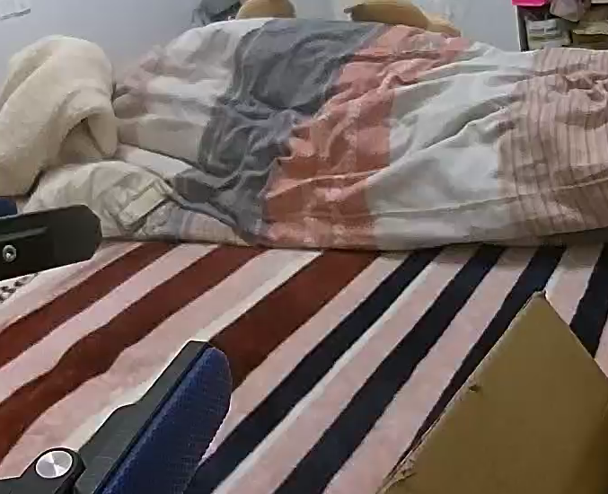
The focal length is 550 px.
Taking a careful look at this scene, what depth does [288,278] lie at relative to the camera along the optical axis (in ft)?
2.11

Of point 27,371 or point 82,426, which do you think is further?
point 27,371

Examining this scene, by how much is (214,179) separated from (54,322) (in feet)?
1.03

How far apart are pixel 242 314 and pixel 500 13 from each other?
2.88m

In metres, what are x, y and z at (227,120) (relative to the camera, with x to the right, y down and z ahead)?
(-0.122, -0.189, 0.837)

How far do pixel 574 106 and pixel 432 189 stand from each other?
18.4 centimetres

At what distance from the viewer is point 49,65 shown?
84.6 cm

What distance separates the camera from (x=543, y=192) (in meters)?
0.54

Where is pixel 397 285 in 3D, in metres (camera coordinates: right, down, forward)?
(0.099, 0.041, 0.584)

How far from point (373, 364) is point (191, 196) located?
43.8cm

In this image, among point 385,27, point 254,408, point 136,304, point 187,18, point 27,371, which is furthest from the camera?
point 187,18

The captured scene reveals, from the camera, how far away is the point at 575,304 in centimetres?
47.7

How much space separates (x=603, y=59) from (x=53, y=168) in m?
0.89

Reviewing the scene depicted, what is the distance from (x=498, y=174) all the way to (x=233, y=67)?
1.621ft

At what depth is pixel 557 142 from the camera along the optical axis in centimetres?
52.6

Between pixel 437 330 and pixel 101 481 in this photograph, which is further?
pixel 437 330

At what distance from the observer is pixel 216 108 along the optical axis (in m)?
0.85

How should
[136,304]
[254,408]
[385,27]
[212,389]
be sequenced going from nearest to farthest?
[212,389], [254,408], [136,304], [385,27]

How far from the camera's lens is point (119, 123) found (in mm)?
916

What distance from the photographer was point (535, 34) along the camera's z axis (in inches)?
97.71

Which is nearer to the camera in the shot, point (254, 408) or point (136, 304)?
point (254, 408)

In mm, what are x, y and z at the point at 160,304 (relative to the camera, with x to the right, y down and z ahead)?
(-173, 69, 642)

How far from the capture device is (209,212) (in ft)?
2.55
